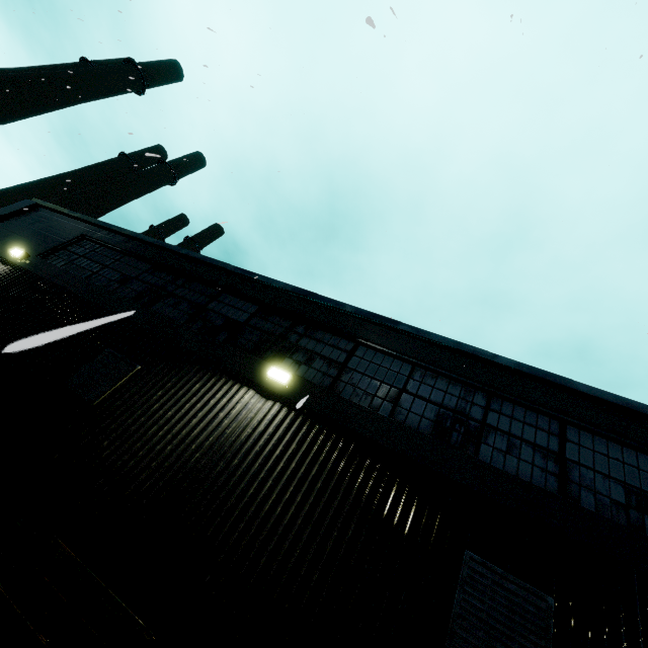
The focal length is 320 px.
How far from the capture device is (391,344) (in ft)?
22.3

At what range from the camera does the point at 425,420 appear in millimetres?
5680

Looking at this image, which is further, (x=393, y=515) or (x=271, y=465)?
(x=271, y=465)

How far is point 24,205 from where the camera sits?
1193 cm

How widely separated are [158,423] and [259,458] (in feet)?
6.38

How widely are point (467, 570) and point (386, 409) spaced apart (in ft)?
8.10

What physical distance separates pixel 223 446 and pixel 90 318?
16.3 ft

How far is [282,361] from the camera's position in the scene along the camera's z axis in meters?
6.71

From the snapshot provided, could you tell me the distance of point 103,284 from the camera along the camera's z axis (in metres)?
8.83

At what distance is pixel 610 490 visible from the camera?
4.80 metres

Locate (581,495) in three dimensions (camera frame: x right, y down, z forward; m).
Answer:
(3.78, 2.52, 4.76)

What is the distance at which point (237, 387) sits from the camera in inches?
240

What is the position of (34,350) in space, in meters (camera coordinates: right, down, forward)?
(-6.15, 0.57, 6.90)

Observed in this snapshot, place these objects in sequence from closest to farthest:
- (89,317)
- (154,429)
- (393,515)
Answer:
(393,515) → (154,429) → (89,317)

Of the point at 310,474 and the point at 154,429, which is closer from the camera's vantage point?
the point at 310,474

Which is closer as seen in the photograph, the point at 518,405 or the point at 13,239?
the point at 518,405

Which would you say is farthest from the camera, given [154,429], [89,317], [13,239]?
[13,239]

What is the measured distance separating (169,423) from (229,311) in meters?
3.09

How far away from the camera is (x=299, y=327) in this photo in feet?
24.4

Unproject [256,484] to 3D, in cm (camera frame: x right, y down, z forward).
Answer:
(-100, 239, 483)

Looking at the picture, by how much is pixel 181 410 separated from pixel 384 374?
3.83 m

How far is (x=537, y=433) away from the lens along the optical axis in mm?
5457

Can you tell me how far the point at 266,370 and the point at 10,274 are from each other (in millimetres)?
8323
